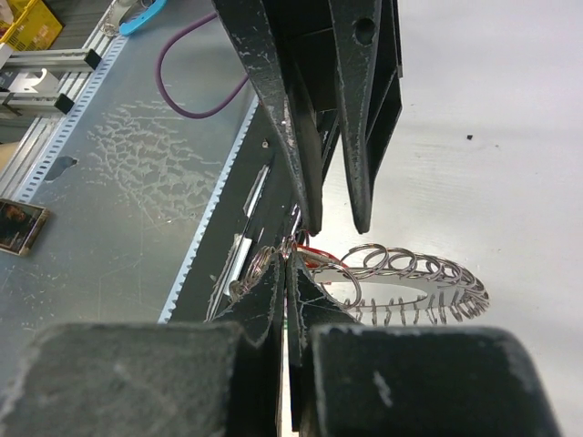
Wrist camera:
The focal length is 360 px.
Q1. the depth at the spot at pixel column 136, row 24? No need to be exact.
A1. 67 centimetres or so.

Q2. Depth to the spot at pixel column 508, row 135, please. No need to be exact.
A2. Maybe 38 centimetres.

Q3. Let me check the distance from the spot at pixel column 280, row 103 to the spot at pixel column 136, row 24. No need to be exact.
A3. Looks like 68 centimetres.

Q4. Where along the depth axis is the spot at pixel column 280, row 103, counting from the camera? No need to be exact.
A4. That's 15 centimetres.

